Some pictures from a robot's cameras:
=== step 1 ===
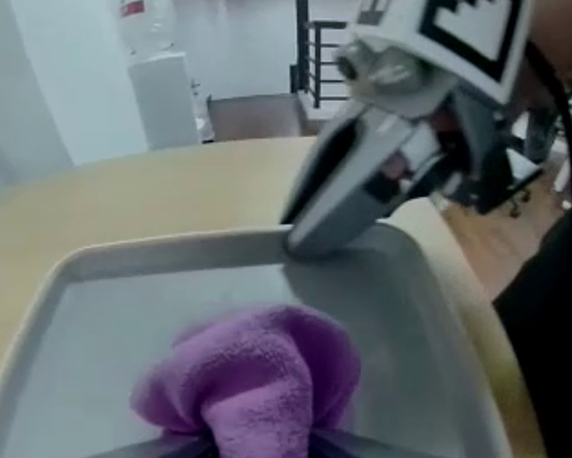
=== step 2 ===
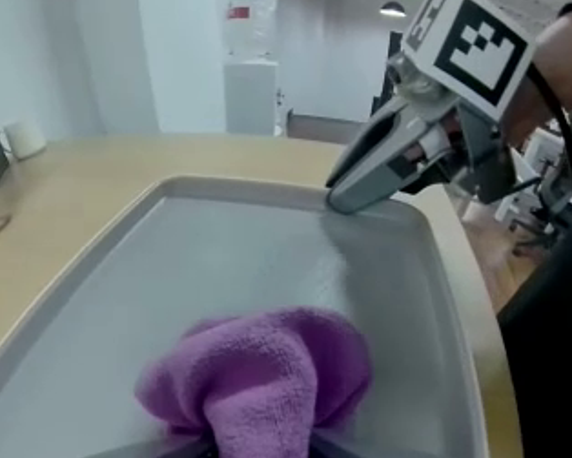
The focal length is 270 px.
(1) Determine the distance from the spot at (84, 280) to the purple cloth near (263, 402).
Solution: It comes to 165mm.
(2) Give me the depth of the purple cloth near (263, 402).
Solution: The depth is 82mm.
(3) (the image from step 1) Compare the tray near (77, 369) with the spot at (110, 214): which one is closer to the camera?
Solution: The tray near (77, 369) is the nearer one.
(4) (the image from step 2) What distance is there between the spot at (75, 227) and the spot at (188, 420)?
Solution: Close to 274mm.
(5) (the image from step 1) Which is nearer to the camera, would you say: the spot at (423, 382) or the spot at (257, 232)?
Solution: I'd say the spot at (423, 382).
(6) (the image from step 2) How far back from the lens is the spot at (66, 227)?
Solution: It's about 259mm away.
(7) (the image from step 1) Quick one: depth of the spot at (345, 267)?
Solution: Its depth is about 185mm.
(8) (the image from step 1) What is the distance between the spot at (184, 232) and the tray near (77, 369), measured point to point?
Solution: Estimated: 146mm.
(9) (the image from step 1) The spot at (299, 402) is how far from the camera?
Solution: Close to 74mm.
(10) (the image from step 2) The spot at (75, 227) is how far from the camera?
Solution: It's about 259mm away.
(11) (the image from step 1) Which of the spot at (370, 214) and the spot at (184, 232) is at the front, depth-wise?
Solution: The spot at (370, 214) sits closer.
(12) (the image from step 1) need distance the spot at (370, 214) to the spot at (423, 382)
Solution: Straight line: 97mm.
